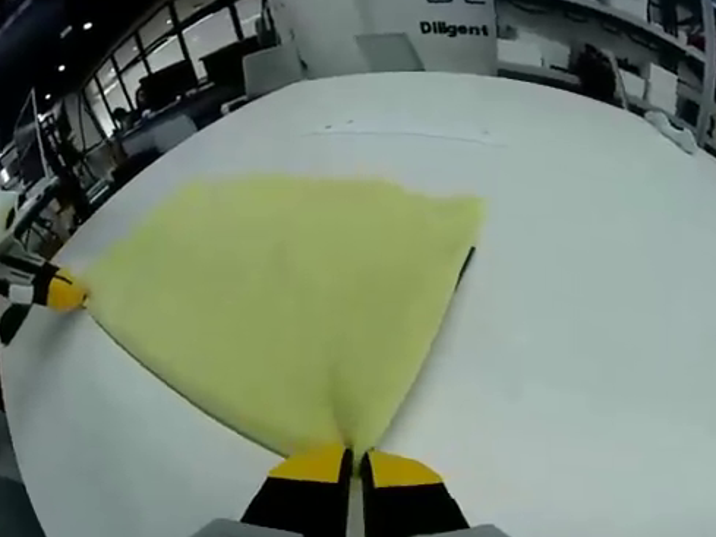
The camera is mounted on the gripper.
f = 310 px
How far away from the viewer does pixel (147, 179) sit? Reply in plain English.
Close to 51.2 centimetres.
State how much farther from the camera pixel (281, 158) is than pixel (164, 354). Reply in plain English.
My estimate is 21.3 centimetres.
If I'm looking through this camera, how far away is pixel (451, 133)? Reply in plain English.
Maybe 36.5 centimetres.
distance from camera to pixel (568, 319)? Reply in plain English.
It's about 14.8 centimetres away.
